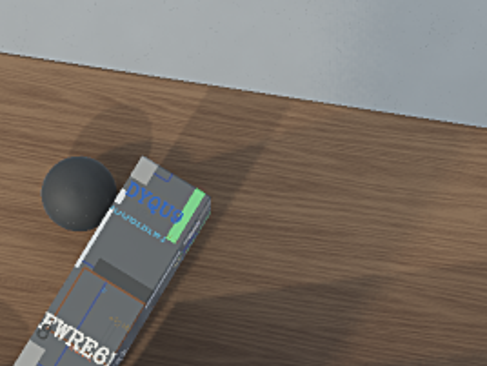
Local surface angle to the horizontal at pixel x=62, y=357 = 0°
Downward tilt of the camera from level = 84°
